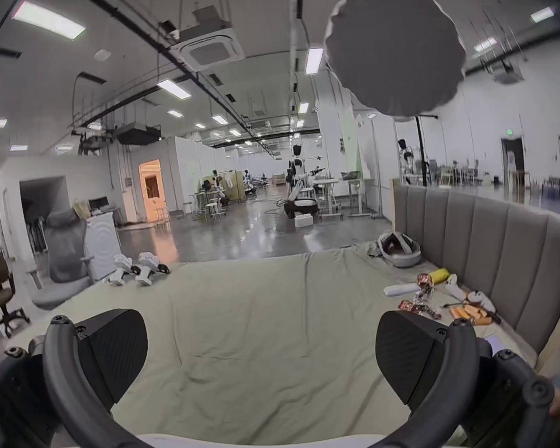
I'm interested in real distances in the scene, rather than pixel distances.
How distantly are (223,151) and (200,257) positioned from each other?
5.66 m

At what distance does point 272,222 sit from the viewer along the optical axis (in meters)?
4.47

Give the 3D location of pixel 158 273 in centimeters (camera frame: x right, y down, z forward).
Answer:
(-75.5, 31.9, 113.5)

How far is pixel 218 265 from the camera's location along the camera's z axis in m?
1.21

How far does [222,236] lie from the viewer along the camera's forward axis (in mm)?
3864

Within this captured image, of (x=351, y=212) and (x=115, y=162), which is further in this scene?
(x=115, y=162)

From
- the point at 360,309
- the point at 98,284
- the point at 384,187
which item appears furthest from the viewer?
the point at 384,187

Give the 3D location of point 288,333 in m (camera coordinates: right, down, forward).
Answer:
(0.034, 0.346, 0.603)

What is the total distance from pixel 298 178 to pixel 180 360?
410.1 centimetres

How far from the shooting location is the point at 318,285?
2.856ft

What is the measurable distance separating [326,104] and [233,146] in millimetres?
3717

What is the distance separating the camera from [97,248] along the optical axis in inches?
78.39

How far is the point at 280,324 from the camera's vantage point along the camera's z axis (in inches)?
25.72

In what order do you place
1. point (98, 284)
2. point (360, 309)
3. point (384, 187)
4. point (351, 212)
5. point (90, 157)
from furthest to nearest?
point (90, 157) → point (351, 212) → point (384, 187) → point (98, 284) → point (360, 309)

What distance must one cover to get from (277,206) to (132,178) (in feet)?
18.75

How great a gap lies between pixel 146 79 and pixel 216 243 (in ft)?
19.32

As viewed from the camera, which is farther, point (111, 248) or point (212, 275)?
point (111, 248)

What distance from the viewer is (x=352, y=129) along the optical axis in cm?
377.6

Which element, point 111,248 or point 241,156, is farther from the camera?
point 241,156

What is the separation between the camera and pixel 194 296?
860mm

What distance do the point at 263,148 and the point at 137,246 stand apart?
17.818ft

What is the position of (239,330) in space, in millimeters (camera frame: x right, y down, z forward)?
(-129, 359, 631)

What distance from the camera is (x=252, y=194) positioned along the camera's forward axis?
7.48 metres
